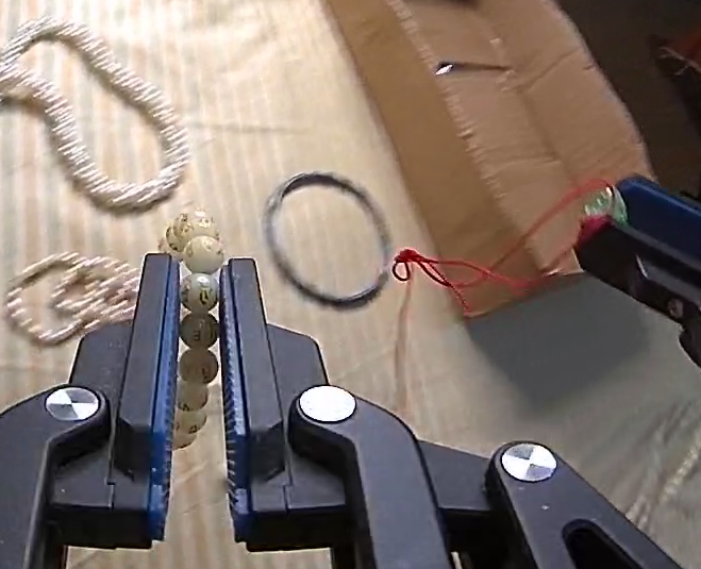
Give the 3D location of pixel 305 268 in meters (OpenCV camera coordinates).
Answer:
(-0.021, -0.008, 0.311)

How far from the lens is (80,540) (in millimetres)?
69

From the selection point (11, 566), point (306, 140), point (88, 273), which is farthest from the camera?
point (306, 140)

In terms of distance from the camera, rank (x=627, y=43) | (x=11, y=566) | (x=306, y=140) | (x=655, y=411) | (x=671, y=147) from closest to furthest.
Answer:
(x=11, y=566) → (x=306, y=140) → (x=655, y=411) → (x=671, y=147) → (x=627, y=43)

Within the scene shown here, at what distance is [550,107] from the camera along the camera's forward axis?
460 millimetres

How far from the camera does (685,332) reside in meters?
0.17

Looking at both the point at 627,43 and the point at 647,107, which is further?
the point at 627,43

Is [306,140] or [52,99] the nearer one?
[52,99]

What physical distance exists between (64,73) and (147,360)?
24.0cm

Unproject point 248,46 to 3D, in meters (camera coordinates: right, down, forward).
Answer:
(-0.055, -0.132, 0.343)

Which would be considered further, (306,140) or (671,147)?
(671,147)

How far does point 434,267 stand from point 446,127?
0.08 meters

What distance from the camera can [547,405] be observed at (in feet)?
1.21

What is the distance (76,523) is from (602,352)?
1.321 ft

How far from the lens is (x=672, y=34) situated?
1876 millimetres

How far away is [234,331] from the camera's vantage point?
9.9 cm

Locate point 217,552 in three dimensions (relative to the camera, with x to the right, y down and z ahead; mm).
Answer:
(-45, 108, 242)

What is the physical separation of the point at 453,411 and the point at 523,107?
24.7 centimetres

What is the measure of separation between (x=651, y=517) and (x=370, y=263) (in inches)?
10.72

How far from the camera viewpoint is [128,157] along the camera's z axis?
0.916 ft

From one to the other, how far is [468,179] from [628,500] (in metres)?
0.24

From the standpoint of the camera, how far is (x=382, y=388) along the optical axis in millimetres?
311

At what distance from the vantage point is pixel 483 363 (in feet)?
1.16
